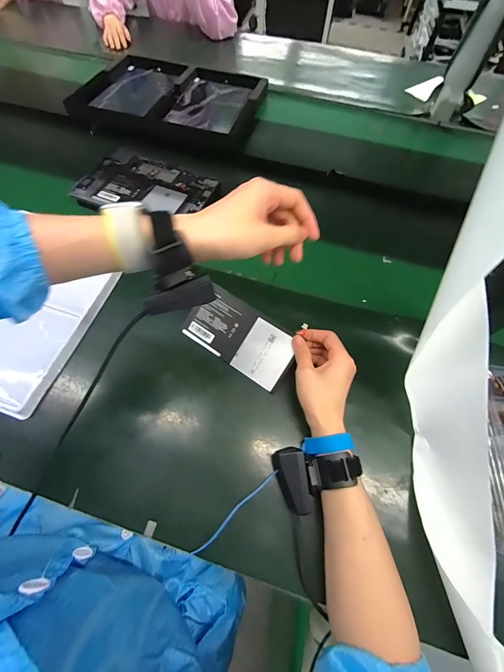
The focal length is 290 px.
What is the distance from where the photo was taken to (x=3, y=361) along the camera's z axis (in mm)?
496

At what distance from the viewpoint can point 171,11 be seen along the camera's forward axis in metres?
1.08

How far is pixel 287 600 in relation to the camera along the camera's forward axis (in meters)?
0.85

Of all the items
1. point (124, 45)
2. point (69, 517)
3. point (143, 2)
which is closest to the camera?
point (69, 517)

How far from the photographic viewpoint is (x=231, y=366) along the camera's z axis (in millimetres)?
435

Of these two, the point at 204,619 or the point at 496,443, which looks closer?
the point at 496,443

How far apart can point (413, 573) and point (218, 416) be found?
0.29m

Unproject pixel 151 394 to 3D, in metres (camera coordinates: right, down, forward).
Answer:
(-0.148, 0.085, 0.430)

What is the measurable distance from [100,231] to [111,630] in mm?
332

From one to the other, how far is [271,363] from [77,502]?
299 millimetres

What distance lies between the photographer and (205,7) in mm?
936

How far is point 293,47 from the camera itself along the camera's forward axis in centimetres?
99.9

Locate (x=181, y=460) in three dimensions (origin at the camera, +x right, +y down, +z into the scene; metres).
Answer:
(-0.095, 0.167, 0.395)

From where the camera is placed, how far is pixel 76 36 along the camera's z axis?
1223mm

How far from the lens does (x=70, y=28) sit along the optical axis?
3.955 ft

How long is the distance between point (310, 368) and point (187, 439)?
19.8 cm

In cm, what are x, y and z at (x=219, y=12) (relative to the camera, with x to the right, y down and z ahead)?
(-10.3, -103.8, 94.4)

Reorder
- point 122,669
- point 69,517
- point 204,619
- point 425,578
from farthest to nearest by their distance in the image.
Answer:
point 69,517
point 204,619
point 425,578
point 122,669

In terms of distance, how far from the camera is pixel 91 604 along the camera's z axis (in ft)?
0.79

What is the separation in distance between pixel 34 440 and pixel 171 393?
0.608 ft

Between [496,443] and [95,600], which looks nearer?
[95,600]

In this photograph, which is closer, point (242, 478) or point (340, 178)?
point (242, 478)

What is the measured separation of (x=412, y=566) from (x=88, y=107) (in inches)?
42.89
